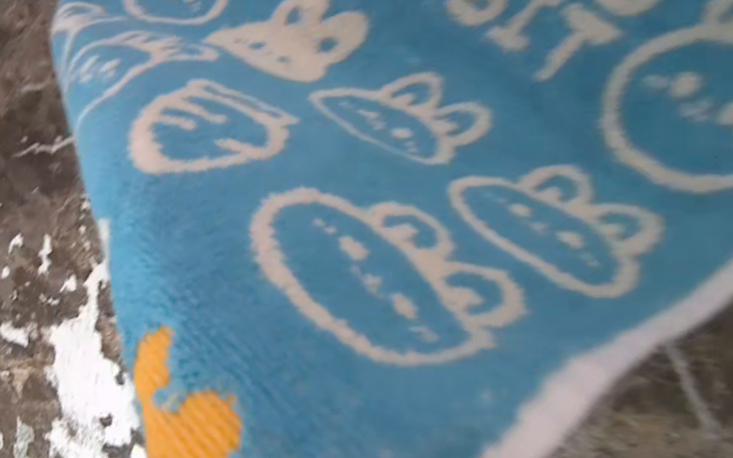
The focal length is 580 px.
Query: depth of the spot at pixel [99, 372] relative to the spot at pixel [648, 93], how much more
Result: About 2.2 inches
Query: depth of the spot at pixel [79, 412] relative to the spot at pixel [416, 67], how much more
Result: About 1.8 inches
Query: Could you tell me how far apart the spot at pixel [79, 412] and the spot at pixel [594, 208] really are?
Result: About 9.7 inches
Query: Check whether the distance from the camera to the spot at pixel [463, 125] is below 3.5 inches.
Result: No
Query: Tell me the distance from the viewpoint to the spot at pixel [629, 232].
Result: About 8.3 inches
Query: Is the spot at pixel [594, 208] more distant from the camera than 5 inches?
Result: Yes
